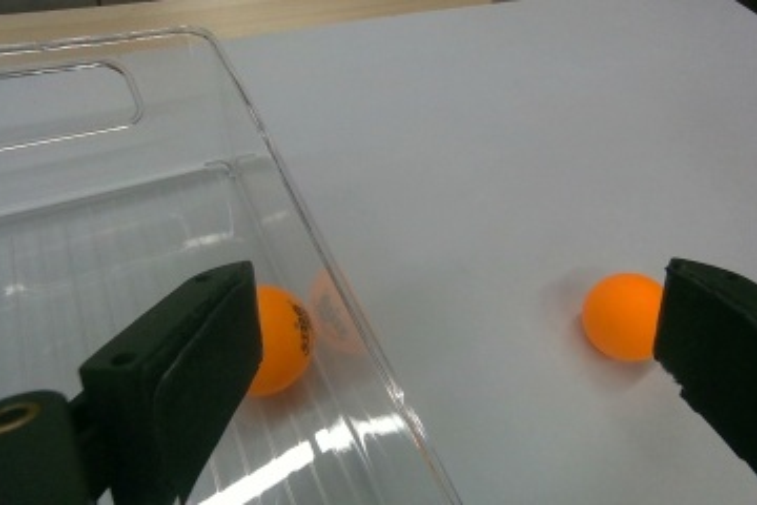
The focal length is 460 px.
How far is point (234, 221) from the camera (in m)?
0.230
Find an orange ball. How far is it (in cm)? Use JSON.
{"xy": [621, 308], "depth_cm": 19.7}
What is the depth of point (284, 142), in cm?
26.7
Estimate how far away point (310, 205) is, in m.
0.243
